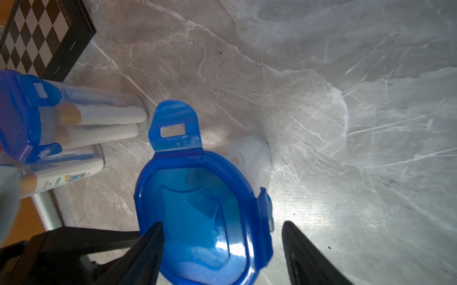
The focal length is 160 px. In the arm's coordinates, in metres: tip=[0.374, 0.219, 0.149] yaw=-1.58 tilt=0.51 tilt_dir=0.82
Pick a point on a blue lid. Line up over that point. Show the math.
Blue lid: at (210, 251)
Where the gripper would land: (224, 230)
Error right in the image ~ -0.008 m
Error up in the image ~ -0.013 m
Image right, in the arm's axes = (cos(yaw), sin(yaw)) = (cos(-1.58), sin(-1.58)) = (-0.009, -1.000)
Image up, in the arm's axes = (-sin(yaw), cos(yaw)) = (1.000, -0.009)
Move = error right * image right + error up * image up = -0.008 * (-0.009, -1.000) + (-0.013) * (1.000, -0.009) = (-0.013, 0.008) m
New position = tip + move = (0.374, 0.219) + (-0.013, 0.008) = (0.361, 0.227) m
Distance to move = sqrt((-0.013)**2 + 0.008**2) = 0.015 m
Lined up before the move (within 0.02 m)? 0.015 < 0.02, so yes
